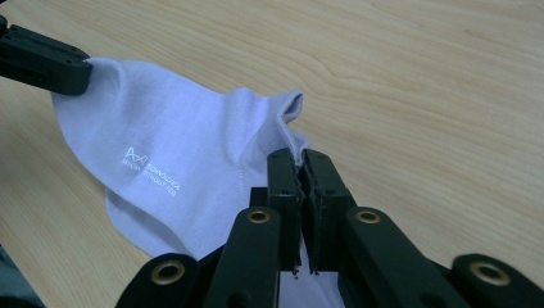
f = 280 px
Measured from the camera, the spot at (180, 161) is 15.3 cm away.
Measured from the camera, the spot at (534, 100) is 19.8 cm away.
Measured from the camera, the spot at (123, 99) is 16.3 cm away.
